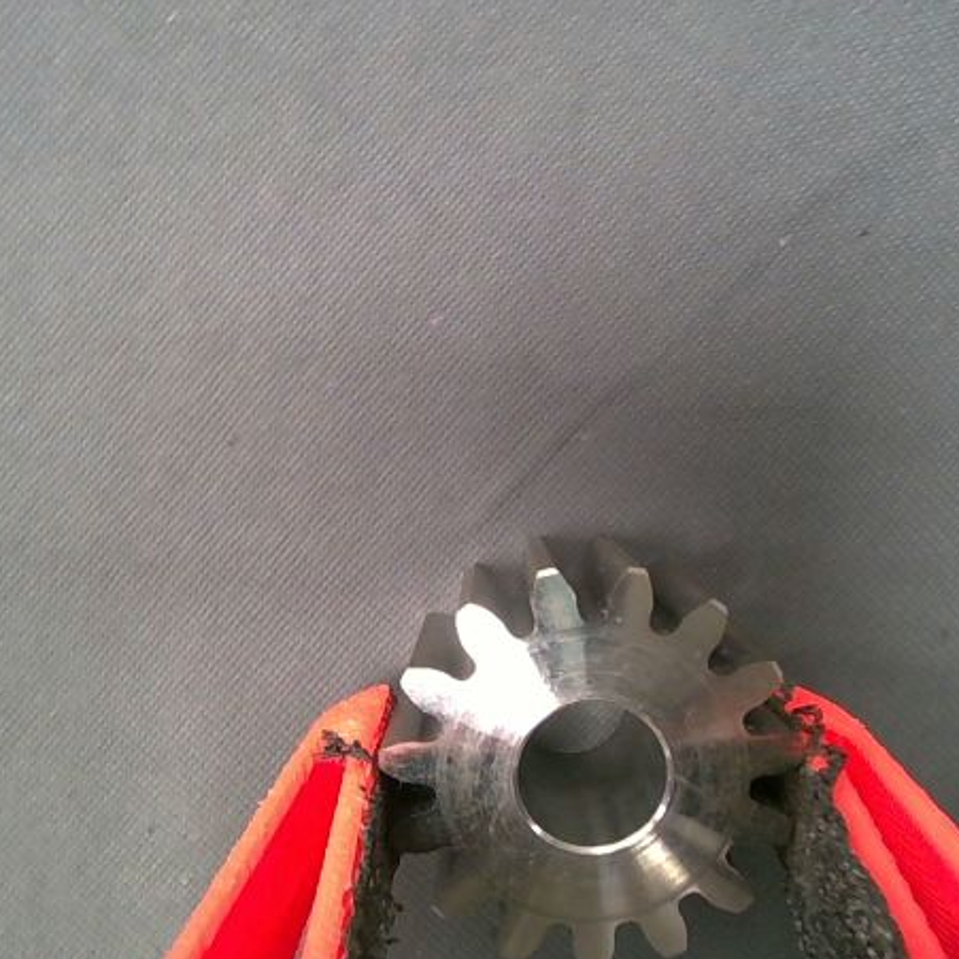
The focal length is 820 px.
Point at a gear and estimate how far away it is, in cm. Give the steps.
Position in the image: (592, 762)
Opposite edges: (499, 942), (682, 577)
Apparent span = √((682 − 499)² + (942 − 577)²) = 408 px
Real span ≈ 4.3 cm
Depth = focal length × real span / apparent span = 820 × 4.3 / 408 = 8.6 cm
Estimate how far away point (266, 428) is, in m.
0.10
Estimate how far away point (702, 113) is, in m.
0.10
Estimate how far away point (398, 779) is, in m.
0.08
